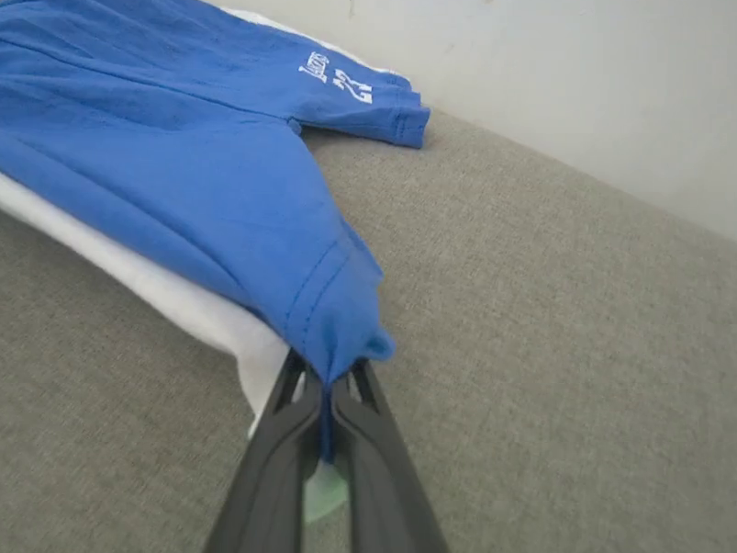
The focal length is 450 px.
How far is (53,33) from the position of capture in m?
0.23

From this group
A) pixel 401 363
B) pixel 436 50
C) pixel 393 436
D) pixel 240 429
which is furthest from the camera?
pixel 436 50

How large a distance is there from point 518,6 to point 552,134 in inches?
4.57

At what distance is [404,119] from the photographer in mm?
287

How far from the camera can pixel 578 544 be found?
6.23 inches

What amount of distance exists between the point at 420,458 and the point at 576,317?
10.9cm

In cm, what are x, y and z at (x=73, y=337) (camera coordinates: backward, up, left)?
(-16.5, -2.4, 11.5)

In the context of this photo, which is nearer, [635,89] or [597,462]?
[597,462]

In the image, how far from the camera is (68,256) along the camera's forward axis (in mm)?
186

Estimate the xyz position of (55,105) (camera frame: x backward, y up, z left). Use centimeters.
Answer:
(-20.8, 8.4, 15.3)

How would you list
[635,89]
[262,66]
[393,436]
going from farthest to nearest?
[635,89] > [262,66] > [393,436]

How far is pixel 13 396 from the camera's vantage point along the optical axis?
149 mm

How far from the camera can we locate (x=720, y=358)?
0.747 ft

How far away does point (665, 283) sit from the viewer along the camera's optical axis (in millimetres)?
258

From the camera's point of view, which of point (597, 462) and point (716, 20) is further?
point (716, 20)

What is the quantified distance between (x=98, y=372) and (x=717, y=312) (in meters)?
0.30

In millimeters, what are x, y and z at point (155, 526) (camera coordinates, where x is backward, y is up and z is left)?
(-137, -81, 68)

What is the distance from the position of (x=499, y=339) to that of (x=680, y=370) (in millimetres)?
87

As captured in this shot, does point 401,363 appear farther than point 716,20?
No

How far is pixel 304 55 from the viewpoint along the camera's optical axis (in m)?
0.30

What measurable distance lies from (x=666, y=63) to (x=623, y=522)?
13.74 inches

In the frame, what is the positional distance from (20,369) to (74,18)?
8.21 inches

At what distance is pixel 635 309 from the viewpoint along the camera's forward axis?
23.7 centimetres
